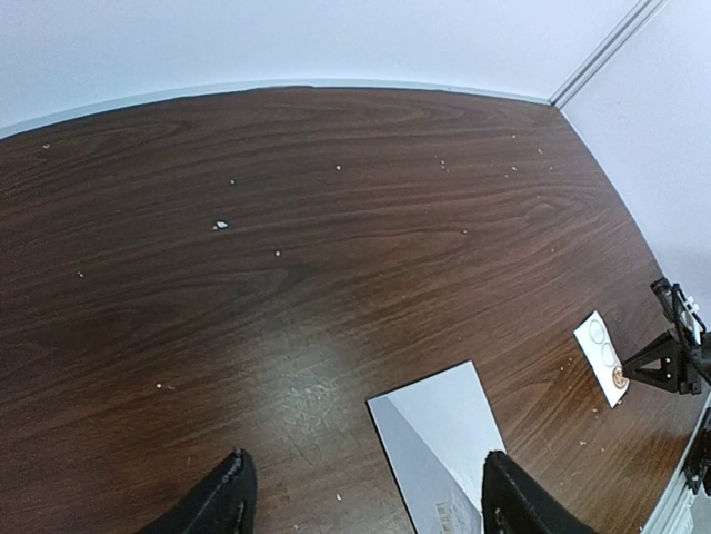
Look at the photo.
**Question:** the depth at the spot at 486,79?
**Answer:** around 23.0 in

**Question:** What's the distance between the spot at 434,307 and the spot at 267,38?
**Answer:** around 13.8 in

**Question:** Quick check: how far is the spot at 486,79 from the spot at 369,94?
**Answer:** around 10.8 in

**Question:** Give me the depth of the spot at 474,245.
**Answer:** around 15.7 in

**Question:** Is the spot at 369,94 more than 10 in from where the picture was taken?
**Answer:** yes

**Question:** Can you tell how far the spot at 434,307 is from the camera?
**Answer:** around 13.6 in

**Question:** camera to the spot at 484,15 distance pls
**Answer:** around 17.4 in

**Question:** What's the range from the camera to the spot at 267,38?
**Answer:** around 14.1 in

